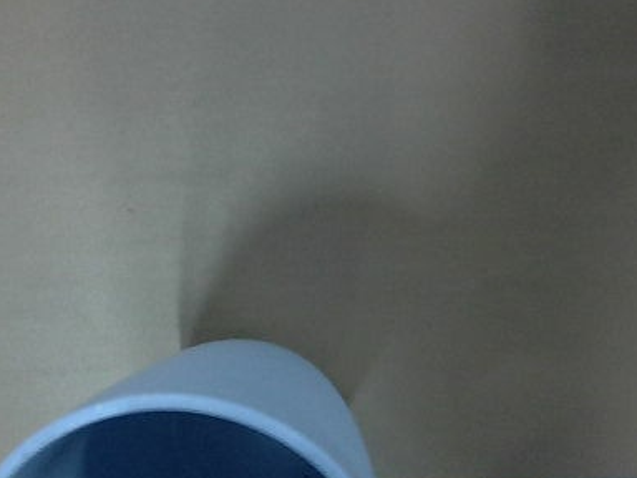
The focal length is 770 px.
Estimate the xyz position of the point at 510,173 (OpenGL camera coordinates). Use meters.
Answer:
(0.056, 0.019, -0.225)

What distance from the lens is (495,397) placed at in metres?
0.239

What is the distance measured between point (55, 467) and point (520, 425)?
142mm

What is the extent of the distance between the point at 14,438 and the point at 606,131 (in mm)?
210

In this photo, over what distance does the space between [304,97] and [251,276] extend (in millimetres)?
56

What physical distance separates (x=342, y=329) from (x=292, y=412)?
3.47 inches

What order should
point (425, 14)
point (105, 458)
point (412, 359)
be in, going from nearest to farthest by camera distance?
point (105, 458), point (425, 14), point (412, 359)

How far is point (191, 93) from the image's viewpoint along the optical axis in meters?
0.227

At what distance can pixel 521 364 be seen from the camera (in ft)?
0.775

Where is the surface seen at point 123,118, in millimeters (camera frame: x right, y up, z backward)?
(-58, 35, -230)

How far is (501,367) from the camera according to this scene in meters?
0.237

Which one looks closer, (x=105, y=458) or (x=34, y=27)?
(x=105, y=458)

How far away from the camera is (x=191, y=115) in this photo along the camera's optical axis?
0.228 meters

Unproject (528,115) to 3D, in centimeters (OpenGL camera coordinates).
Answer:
(6.0, 3.5, -22.2)

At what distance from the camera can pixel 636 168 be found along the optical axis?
0.223m

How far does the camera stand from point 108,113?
0.230m

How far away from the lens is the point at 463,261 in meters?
0.231

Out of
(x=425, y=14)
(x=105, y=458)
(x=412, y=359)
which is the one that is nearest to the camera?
(x=105, y=458)

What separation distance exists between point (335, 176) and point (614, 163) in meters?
0.080

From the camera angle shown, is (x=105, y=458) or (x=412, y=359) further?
(x=412, y=359)

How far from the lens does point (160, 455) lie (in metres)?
0.219

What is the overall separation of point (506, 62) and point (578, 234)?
0.179 feet
